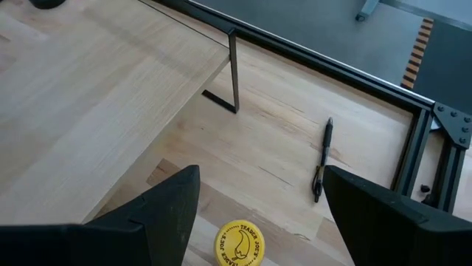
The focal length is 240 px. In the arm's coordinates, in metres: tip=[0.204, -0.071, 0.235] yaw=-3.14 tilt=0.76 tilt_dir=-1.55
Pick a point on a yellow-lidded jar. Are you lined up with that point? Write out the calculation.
Yellow-lidded jar: at (240, 242)
Going straight down, the gripper lands at: (251, 216)
Error right in the picture ≈ -0.013 m
Error up in the picture ≈ -0.032 m
Picture right, in the arm's axes = (cos(yaw), sin(yaw)) = (cos(-3.14), sin(-3.14)) = (-1.000, -0.002)
Picture up, in the arm's axes = (-sin(yaw), cos(yaw)) = (0.002, -1.000)
Move = error right * picture right + error up * picture up = -0.013 * (-1.000, -0.002) + (-0.032) * (0.002, -1.000) = (0.013, 0.032) m
Goal = tip + move = (0.204, -0.071) + (0.013, 0.032) = (0.217, -0.039) m
Length of the move = sqrt(0.013^2 + 0.032^2) = 0.035 m
Lined up (within 0.02 m)? 0.035 >= 0.02, so no
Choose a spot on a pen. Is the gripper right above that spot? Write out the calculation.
Pen: at (322, 158)
Going straight down, the gripper lands at: (251, 216)
Error right in the picture ≈ 0.111 m
Error up in the picture ≈ 0.085 m
Picture right, in the arm's axes = (cos(yaw), sin(yaw)) = (cos(-3.14), sin(-3.14)) = (-1.000, -0.002)
Picture up, in the arm's axes = (-sin(yaw), cos(yaw)) = (0.002, -1.000)
Move = error right * picture right + error up * picture up = 0.111 * (-1.000, -0.002) + 0.085 * (0.002, -1.000) = (-0.111, -0.085) m
Goal = tip + move = (0.204, -0.071) + (-0.111, -0.085) = (0.093, -0.156) m
Length of the move = sqrt((-0.111)^2 + (-0.085)^2) = 0.140 m
Lined up (within 0.02 m)? 0.140 >= 0.02, so no
